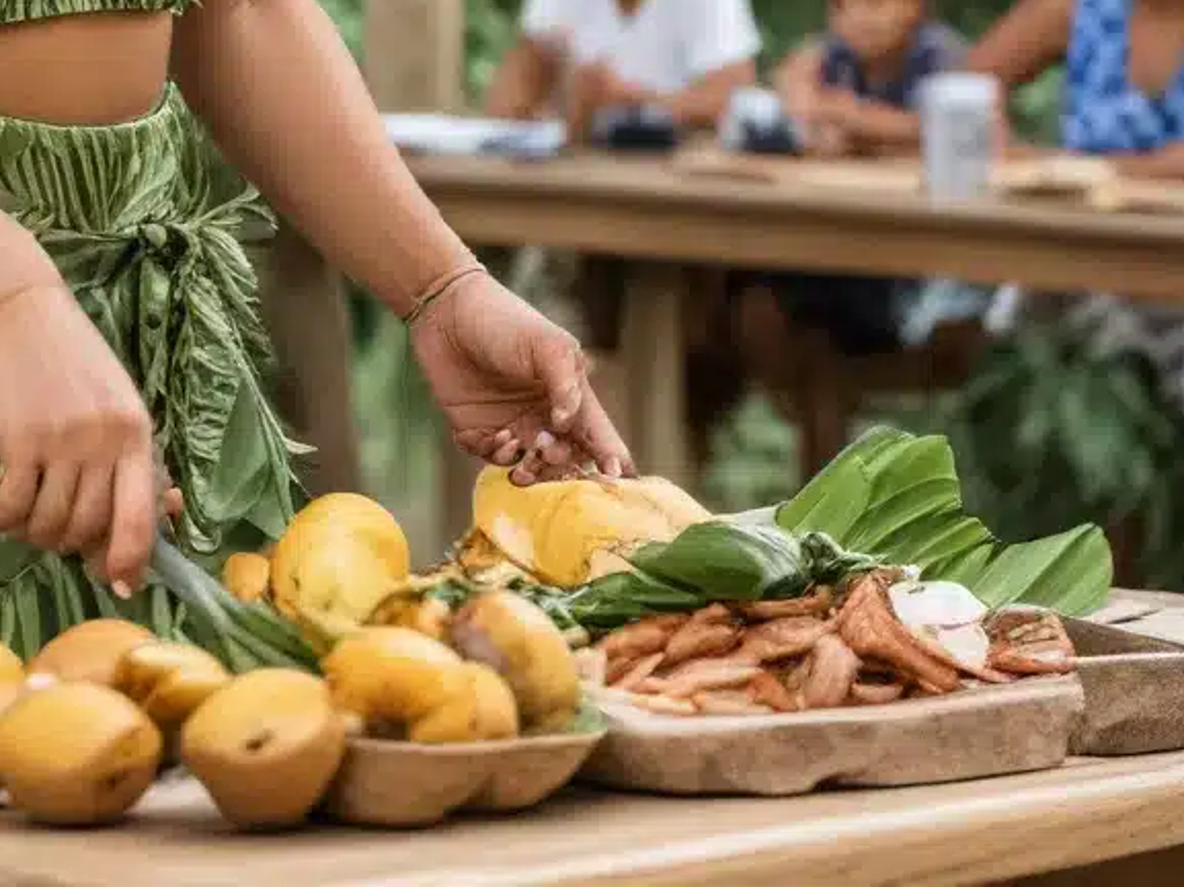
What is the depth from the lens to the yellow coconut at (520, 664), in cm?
326.6
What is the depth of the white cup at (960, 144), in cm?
995.7
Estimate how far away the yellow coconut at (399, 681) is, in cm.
318.3
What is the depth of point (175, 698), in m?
3.20
